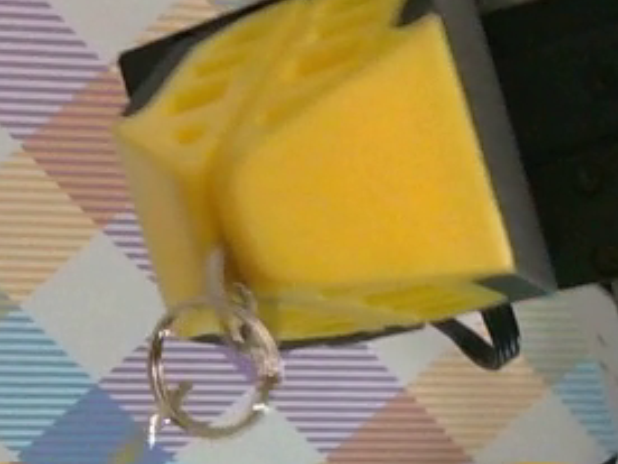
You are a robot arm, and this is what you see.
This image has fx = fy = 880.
> Which is more close to camera, the surface at (130, 28) or the key located at (238, 323)? Format: JSON
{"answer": "key located at (238, 323)"}
> Please determine how far apart the surface at (130, 28) and the surface at (348, 50) are. (Unit: millimetres) Format: JSON
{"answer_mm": 556}
> Distance of the surface at (487, 220) from the lens? (Unit: millimetres) Format: JSON
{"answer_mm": 107}
> Does the surface at (238, 211) appear deeper in the image than the surface at (27, 247)? Format: JSON
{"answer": false}
> The surface at (433, 66) — depth? (Unit: millimetres) Format: JSON
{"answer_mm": 104}
> What's the range from the camera to the surface at (484, 409)? (Unit: millimetres) Format: JSON
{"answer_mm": 749}
> The surface at (27, 247) is how far from the key located at (238, 323)? (Unit: millimetres) Format: JSON
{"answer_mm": 598}
